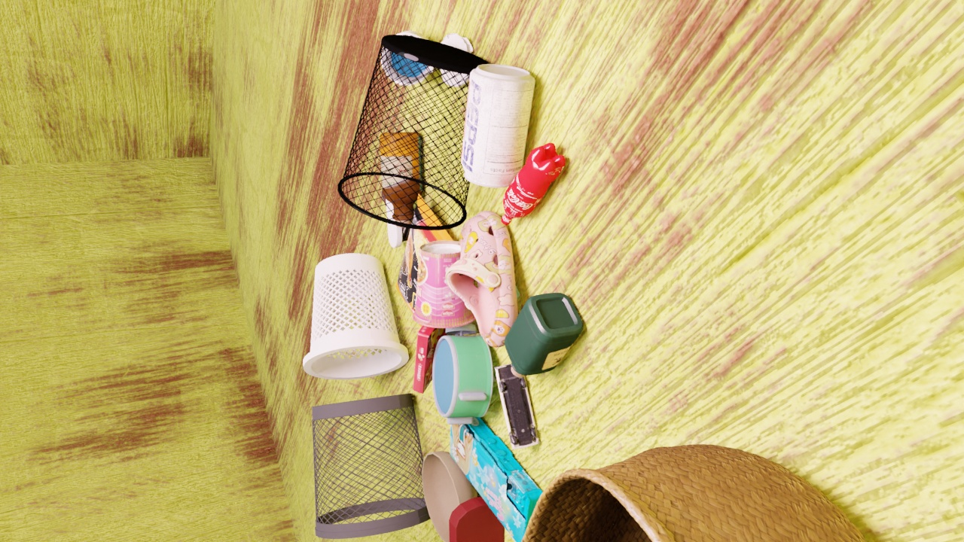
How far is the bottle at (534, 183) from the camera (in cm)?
83.8
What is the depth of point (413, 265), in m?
1.130
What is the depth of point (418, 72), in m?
0.973
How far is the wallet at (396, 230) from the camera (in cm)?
125.2
